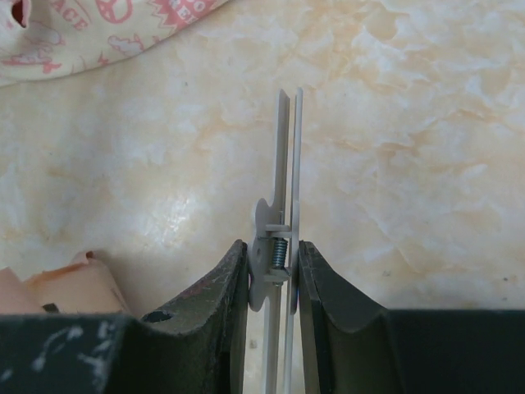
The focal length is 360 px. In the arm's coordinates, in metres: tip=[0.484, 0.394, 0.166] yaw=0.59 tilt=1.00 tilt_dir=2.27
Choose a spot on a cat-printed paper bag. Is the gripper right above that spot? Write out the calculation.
Cat-printed paper bag: at (12, 41)
Spot straight below the gripper: (277, 248)
Gap right in the image ≈ -0.212 m
Gap up in the image ≈ 0.148 m
Image right, in the arm's axes = (cos(yaw), sin(yaw)) = (cos(0.59), sin(0.59)) = (0.831, 0.556)
Image up, in the arm's axes = (-sin(yaw), cos(yaw)) = (-0.556, 0.831)
Move = gap right * image right + gap up * image up = -0.212 * (0.831, 0.556) + 0.148 * (-0.556, 0.831) = (-0.258, 0.005) m
Target = tip + move = (0.484, 0.394) + (-0.258, 0.005) = (0.226, 0.399) m
Distance to move = sqrt((-0.258)^2 + 0.005^2) = 0.258 m
Lined up (within 0.02 m)? 0.258 >= 0.02, so no
